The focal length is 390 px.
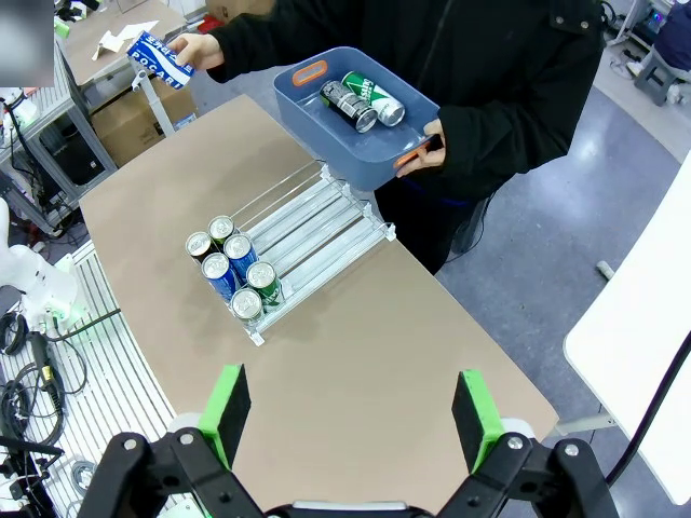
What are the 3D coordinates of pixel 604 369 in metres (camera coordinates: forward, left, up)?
(0.707, -0.581, -0.222)

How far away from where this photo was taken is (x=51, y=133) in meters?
1.798

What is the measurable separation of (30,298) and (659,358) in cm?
162.4

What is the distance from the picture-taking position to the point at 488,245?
1.853 m

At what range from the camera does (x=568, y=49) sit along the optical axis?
1.665 ft

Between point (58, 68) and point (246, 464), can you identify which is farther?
point (58, 68)

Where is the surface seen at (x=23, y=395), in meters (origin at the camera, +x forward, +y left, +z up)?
(0.802, 0.931, -0.365)

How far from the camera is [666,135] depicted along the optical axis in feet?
7.458

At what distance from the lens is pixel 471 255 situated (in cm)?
183.4

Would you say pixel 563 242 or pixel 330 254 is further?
pixel 563 242

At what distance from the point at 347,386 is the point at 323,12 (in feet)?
2.523

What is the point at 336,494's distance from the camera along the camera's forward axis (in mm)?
628

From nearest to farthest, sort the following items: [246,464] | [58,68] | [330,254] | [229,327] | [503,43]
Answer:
1. [503,43]
2. [246,464]
3. [229,327]
4. [330,254]
5. [58,68]

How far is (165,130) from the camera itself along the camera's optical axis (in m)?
1.899

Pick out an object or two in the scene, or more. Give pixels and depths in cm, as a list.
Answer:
- dispenser [319,215]: 87.1 cm

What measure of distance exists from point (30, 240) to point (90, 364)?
5.402ft

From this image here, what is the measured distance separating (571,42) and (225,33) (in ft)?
2.162

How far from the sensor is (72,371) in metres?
0.849
